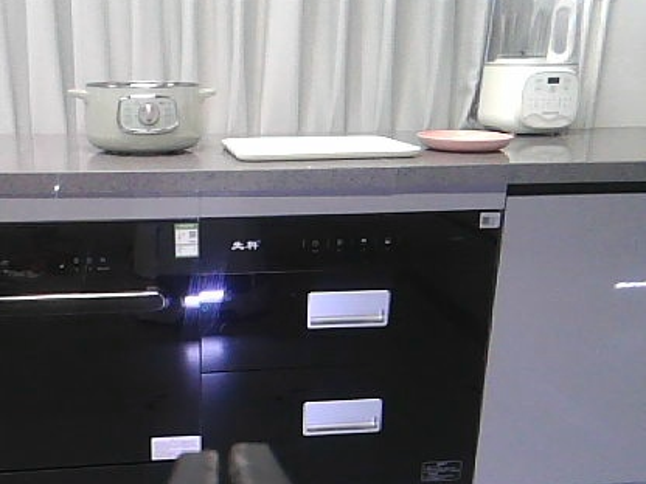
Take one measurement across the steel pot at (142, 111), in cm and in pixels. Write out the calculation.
Actual span ≈ 13.2 cm
Edge pixels: (142, 82), (142, 152)
Span in pixels = 152 − 82 = 70 px
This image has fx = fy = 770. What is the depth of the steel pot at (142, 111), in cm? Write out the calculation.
Depth = focal length × actual span ÷ span in pixels = 770 × 13.2 ÷ 70 = 145.2 cm
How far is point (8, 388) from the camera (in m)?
1.466
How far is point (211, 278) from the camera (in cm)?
145.2
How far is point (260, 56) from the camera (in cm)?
194.8
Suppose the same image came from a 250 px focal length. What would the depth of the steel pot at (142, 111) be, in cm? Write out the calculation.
Depth = focal length × actual span ÷ span in pixels = 250 × 13.2 ÷ 70 = 47.1 cm
